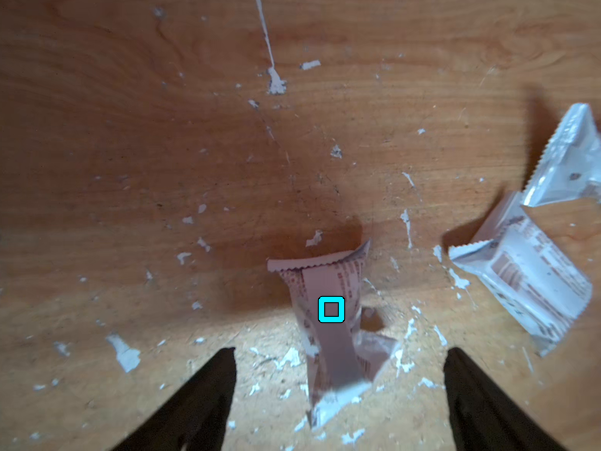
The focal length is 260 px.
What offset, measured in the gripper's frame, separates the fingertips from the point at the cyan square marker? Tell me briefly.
0 cm left, 0 cm up and 2 cm forward to get there.
